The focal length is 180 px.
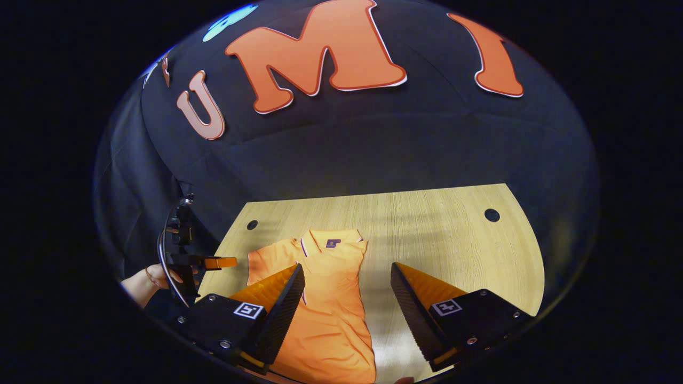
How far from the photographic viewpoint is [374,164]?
1.554 ft

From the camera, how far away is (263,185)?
2.120 feet

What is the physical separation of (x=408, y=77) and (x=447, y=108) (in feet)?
0.380

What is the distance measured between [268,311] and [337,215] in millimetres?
487

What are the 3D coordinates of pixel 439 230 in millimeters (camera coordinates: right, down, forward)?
(263, 104, 405)

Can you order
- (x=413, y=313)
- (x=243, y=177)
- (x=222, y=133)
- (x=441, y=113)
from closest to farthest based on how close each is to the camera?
(x=413, y=313) → (x=441, y=113) → (x=222, y=133) → (x=243, y=177)

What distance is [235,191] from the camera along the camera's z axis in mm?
690

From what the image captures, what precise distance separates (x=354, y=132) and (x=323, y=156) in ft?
0.418

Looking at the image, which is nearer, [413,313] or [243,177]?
[413,313]

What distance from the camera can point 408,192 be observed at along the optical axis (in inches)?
21.66

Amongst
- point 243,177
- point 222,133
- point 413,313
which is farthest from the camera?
point 243,177

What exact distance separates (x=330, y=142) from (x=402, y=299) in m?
0.420

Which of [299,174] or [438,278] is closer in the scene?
[438,278]

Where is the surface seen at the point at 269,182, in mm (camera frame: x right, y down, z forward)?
(-283, -60, 623)

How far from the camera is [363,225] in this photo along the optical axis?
495mm

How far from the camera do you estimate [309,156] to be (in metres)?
0.483

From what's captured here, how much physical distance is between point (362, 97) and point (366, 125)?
0.081 meters

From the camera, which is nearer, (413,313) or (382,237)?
(413,313)

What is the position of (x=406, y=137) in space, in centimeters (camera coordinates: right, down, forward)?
(15.6, -16.3, 37.6)

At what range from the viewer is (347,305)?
0.306 meters

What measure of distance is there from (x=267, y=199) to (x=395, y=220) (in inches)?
22.12

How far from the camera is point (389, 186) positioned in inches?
21.56

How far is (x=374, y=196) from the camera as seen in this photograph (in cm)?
58.1
